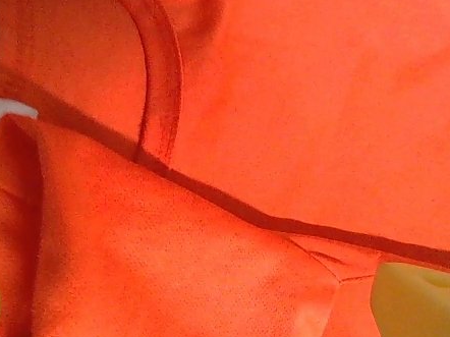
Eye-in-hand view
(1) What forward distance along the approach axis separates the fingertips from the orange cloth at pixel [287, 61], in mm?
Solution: I'd say 141 mm.
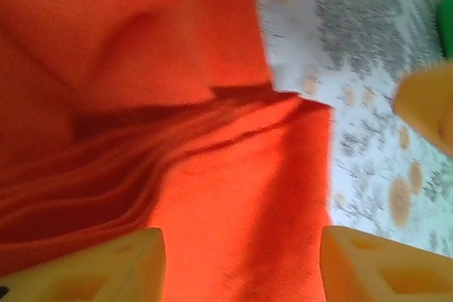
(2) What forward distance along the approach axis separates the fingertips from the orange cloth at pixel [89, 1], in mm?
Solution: I'd say 39 mm.
